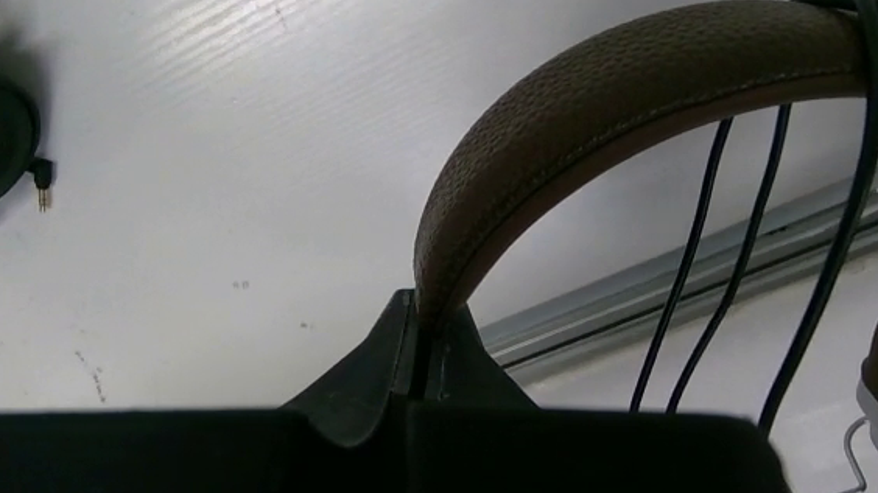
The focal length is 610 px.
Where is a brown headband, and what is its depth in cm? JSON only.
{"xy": [667, 73], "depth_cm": 9.6}
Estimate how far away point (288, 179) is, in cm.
29.3
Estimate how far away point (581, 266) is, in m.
0.312
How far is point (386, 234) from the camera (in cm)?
30.6
